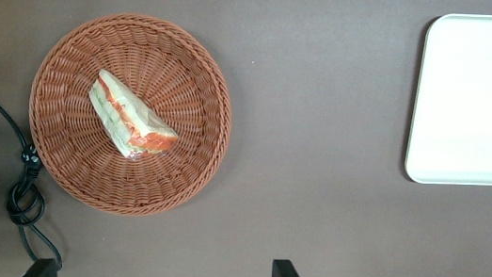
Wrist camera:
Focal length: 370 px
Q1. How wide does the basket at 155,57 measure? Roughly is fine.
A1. Around 29 cm

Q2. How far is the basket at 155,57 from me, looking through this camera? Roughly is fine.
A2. Around 55 cm

